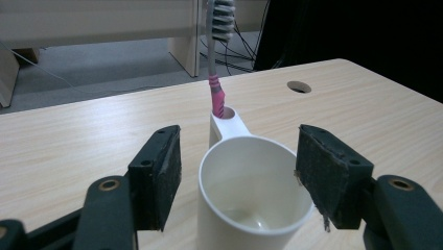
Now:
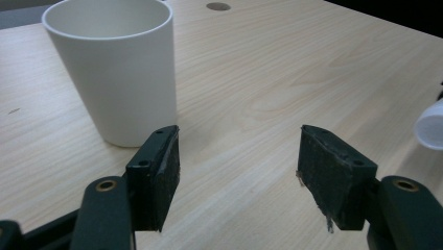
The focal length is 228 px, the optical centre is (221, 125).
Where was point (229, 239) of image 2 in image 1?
out of view
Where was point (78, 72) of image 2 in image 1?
[225, 237]
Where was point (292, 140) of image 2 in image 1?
out of view
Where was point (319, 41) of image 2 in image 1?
[416, 144]
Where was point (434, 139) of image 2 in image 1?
out of view
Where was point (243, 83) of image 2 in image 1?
hidden
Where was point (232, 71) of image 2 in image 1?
hidden
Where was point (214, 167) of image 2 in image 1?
out of view
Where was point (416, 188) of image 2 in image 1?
on the gripper
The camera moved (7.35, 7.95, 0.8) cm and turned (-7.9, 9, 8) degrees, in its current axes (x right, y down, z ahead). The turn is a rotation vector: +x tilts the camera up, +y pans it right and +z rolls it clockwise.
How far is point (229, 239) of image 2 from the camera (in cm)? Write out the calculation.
In image 1: out of view, so can't triangulate
Estimated depth ≈ 14.5 cm
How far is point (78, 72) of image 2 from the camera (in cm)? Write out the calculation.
In image 1: (225, 237)
Lens distortion: small
With the camera's turn undone = (225, 237) rotated by (7.9, -9, -8) degrees = (203, 202)
Disparity in y = 202 − 72 = 130 px
Pixels from centre = 202 − 125 = 77 px
Depth = (focal length × move down − pixels from centre × move ahead) / disparity = (228 × 7.95 − 77 × 0.8) / 130 = (1812.6 − 61.6) / 130 = 1751 / 130 = 13.5 cm
